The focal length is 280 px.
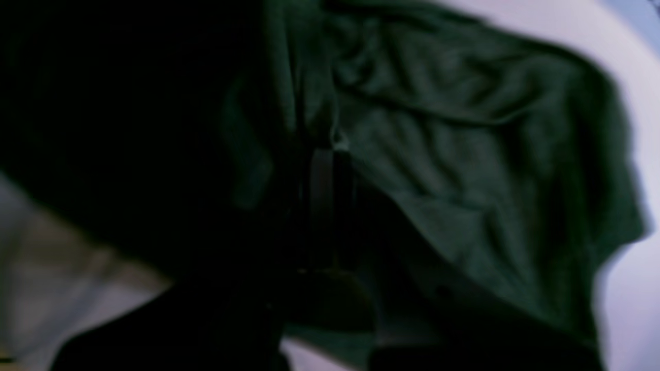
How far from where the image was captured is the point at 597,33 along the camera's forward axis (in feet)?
1.149

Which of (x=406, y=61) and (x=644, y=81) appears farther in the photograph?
(x=644, y=81)

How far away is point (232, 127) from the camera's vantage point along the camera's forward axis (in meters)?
0.213

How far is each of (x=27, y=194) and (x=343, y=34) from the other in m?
0.267

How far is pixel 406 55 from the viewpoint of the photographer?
10.00 inches

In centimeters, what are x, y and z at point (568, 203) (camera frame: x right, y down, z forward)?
(22.4, 1.6, 26.5)

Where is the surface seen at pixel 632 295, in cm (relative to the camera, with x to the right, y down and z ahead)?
(33.5, 12.2, 30.7)

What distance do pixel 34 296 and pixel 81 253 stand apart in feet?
0.127

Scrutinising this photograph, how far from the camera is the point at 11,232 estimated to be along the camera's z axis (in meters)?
0.191

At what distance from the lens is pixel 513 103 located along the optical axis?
0.889 feet

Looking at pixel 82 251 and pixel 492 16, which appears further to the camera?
pixel 492 16

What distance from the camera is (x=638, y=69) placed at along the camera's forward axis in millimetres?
357

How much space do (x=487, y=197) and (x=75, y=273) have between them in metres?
0.326

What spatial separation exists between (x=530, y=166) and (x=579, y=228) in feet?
0.238

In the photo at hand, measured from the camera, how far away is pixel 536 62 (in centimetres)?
29.1

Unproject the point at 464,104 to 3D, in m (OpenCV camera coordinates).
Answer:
(0.122, -0.075, 0.259)

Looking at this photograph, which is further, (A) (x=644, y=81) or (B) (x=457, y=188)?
(A) (x=644, y=81)

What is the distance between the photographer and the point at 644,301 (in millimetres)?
308

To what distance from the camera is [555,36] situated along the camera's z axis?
33.4 centimetres

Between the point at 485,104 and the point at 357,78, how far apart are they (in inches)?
4.98

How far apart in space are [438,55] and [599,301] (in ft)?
1.008
